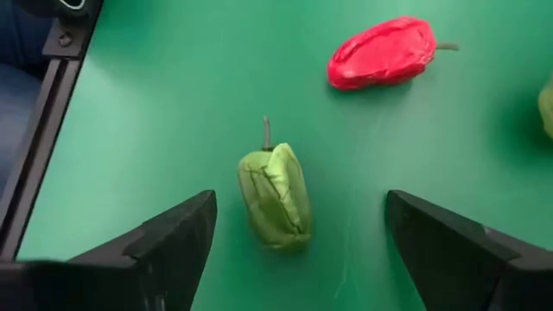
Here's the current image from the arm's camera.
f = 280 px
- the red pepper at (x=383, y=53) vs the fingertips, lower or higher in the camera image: higher
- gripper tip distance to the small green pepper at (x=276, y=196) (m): 0.016
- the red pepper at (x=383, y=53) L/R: right
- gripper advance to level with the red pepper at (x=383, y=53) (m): 0.019
